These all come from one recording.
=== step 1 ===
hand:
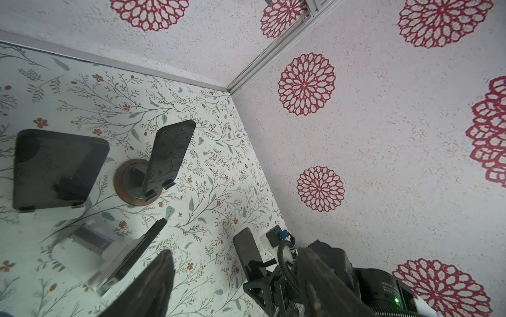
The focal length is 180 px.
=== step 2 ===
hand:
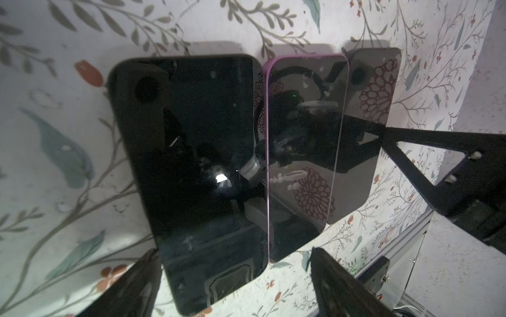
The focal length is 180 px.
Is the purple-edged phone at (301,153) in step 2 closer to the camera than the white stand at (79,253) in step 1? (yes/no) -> yes
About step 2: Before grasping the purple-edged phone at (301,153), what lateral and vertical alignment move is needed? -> right: 46 millimeters, up: 34 millimeters
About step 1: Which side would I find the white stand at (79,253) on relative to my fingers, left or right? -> left
